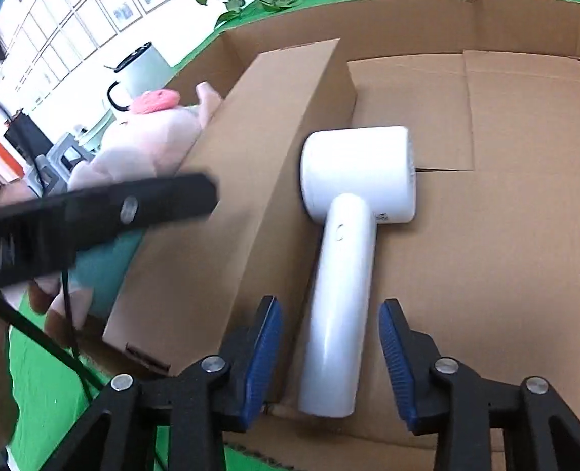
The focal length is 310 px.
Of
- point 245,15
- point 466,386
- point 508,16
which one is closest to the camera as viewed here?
point 466,386

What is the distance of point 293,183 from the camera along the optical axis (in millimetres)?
182

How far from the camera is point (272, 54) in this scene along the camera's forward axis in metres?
0.262

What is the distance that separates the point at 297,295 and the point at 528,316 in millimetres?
138

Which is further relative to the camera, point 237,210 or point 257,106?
point 257,106

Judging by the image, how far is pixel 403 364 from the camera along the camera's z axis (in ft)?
0.269

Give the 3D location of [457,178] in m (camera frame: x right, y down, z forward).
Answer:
(0.118, -0.040, 0.195)

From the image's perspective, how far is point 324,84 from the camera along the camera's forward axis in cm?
21.5

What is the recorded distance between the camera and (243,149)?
0.192 m

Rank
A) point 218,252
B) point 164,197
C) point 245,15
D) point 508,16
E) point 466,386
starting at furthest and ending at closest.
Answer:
1. point 245,15
2. point 508,16
3. point 218,252
4. point 164,197
5. point 466,386

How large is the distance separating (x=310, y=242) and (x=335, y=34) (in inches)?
10.49

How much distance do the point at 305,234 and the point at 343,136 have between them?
0.064m

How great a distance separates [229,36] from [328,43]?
17.7 cm

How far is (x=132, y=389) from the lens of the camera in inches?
2.87

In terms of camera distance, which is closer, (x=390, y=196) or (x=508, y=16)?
(x=390, y=196)

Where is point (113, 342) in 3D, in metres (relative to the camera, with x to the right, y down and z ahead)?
(-0.103, 0.061, 0.151)

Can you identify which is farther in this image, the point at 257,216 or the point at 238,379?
the point at 257,216

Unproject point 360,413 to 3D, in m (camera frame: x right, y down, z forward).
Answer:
(0.035, 0.097, 0.146)

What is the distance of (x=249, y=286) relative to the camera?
14.8 cm

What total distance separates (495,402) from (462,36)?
34.8 centimetres

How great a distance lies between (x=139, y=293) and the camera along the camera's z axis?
161mm

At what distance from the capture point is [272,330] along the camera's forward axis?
109 mm
